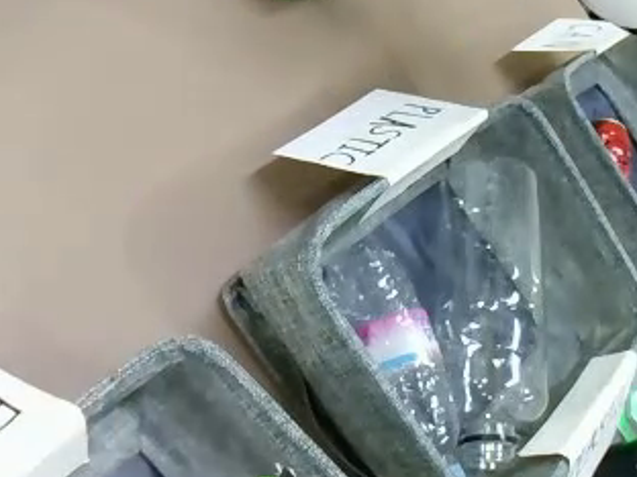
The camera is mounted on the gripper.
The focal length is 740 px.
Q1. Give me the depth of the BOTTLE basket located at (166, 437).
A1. approx. 39.9 cm

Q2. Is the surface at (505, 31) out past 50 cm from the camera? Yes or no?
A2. yes

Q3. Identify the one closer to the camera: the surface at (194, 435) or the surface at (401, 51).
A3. the surface at (194, 435)

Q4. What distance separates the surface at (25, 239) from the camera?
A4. approx. 41.6 cm

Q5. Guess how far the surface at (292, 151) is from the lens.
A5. approx. 49.9 cm

